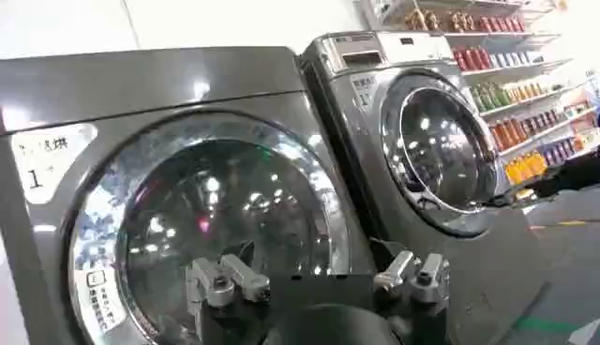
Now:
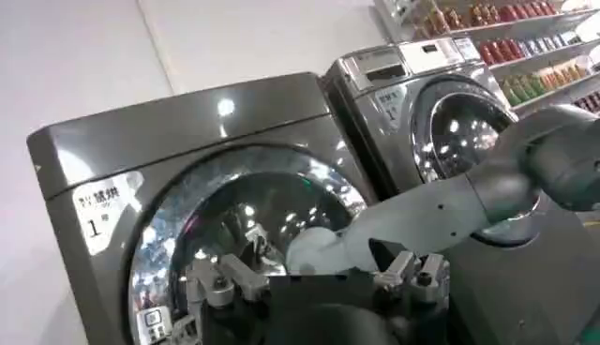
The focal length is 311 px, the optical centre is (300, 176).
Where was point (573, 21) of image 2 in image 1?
[539, 41]
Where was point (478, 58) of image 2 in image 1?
[451, 58]
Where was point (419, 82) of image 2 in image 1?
[394, 72]
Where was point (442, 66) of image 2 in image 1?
[417, 59]
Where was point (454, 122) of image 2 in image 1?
[425, 117]
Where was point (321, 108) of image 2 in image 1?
[295, 84]
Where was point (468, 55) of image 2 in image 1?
[442, 54]
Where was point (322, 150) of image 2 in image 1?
[293, 126]
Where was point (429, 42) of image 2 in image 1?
[407, 35]
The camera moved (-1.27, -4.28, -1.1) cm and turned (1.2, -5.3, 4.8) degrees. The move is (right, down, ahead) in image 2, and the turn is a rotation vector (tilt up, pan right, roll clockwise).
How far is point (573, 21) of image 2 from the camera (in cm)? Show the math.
Match in image 1: (539, 41)
Lens distortion: small
Without the rotation = (539, 41) rotated by (-1.2, 5.3, -4.8) degrees = (572, 16)
Disparity in y = 16 - 21 = -5 px, too small to triangulate
Estimated depth: about 335.1 cm
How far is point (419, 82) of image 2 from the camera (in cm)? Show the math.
Match in image 1: (394, 72)
Lens distortion: small
Without the rotation = (394, 72) rotated by (-1.2, 5.3, -4.8) degrees = (416, 67)
Disparity in y = 67 - 82 = -15 px
Pixels from centre = 67 - 176 = -109 px
Depth = (focal length * move down - pixels from centre * move ahead) / disparity = (311 * (-4.28) - (-109) * (-1.1)) / (-15) = (-1331.08 - 119.9) / (-15) = -1450.98 / (-15) = 96.7 cm
